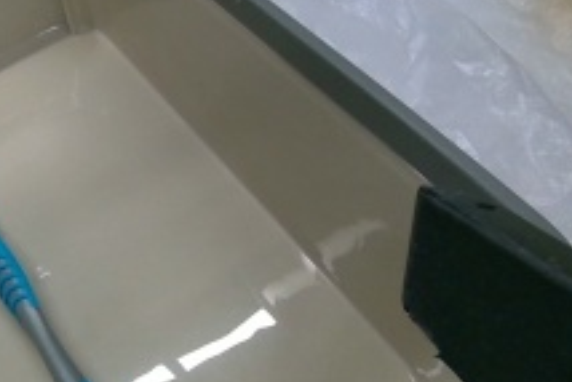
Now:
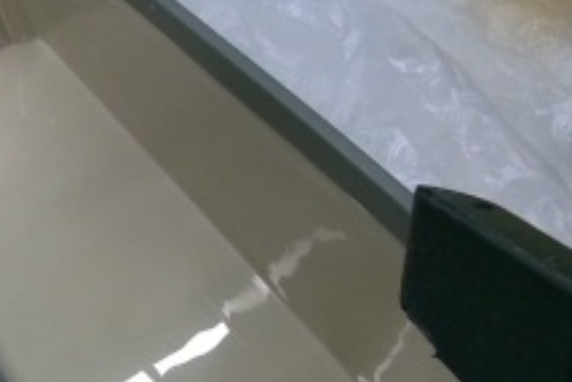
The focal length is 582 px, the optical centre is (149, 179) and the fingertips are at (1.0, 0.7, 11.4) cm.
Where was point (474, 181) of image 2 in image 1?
[538, 184]
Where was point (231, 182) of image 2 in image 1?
[294, 170]
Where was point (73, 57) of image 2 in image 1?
[132, 48]
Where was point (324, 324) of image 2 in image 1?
[381, 313]
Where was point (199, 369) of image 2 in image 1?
[254, 353]
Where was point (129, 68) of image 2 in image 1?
[200, 59]
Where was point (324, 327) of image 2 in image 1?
[381, 316]
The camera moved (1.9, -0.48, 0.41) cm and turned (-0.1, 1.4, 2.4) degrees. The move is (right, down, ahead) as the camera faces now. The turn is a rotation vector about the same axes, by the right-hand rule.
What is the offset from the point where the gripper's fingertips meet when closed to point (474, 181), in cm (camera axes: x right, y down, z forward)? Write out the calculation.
In image 1: (538, 184)
Lens distortion: small
Without the rotation = (538, 184) rotated by (0.1, -1.4, -2.4) degrees = (518, 167)
Disparity in x = 518 - 474 = 44 px
Pixels from centre = 518 - 149 = 369 px
Depth = (focal length * move right - pixels from centre * move ahead) / disparity = (582 * 1.9 - 369 * 0.41) / 44 = (1105.8 - 151.29) / 44 = 954.51 / 44 = 21.7 cm
Right of the camera = (x - centre x) * depth / focal length = (474 - 149) * 21.7 / 582 = 12.1 cm
Down from the camera = (y - centre y) * depth / focal length = (181 - 179) * 21.7 / 582 = 0.1 cm
Offset = (right, down, depth) - fingertips = (12.1, 0.1, 21.7) - (1.0, 0.7, 11.4) = (11.1, -0.6, 10.3) cm
Between the fingers? no
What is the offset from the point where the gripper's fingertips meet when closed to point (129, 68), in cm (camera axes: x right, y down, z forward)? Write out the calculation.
In image 1: (200, 59)
Lens distortion: small
Without the rotation = (200, 59) rotated by (0.1, -1.4, -2.4) degrees = (181, 56)
Disparity in x = 181 - 129 = 52 px
Pixels from centre = 181 - 149 = 32 px
Depth = (focal length * move right - pixels from centre * move ahead) / disparity = (582 * 1.9 - 32 * 0.41) / 52 = (1105.8 - 13.12) / 52 = 1092.68 / 52 = 21.0 cm
Right of the camera = (x - centre x) * depth / focal length = (129 - 149) * 21.0 / 582 = -0.7 cm
Down from the camera = (y - centre y) * depth / focal length = (68 - 179) * 21.0 / 582 = -4.0 cm
Offset = (right, down, depth) - fingertips = (-0.7, -4.0, 21.0) - (1.0, 0.7, 11.4) = (-1.7, -4.7, 9.6) cm
Between the fingers? no
